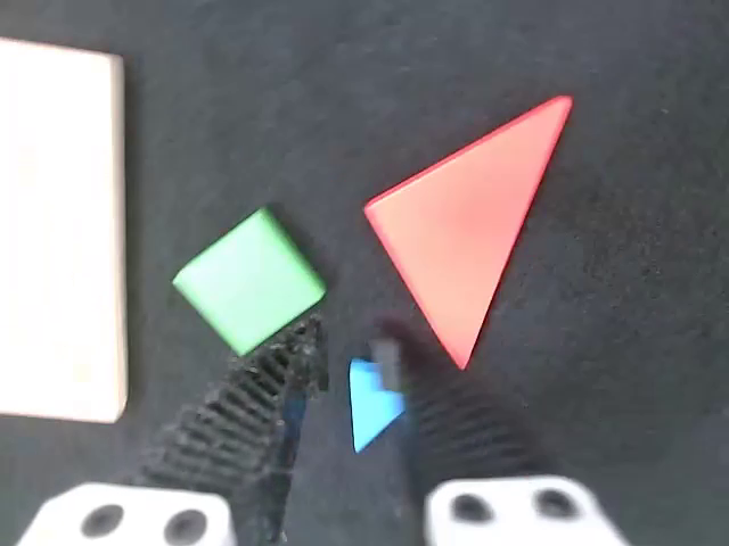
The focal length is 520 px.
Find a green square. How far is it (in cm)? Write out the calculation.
Location: (248, 280)
Edges: (205, 319), (296, 249)
Span in pixels = √((296 − 205)² + (319 − 249)²) = 115 px
Actual span ≈ 3.9 cm
Distance from the camera = focal length × actual span / span in pixels = 520 × 3.9 / 115 = 17.6 cm
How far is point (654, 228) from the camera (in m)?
0.177
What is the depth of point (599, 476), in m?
0.211
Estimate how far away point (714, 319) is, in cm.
18.9
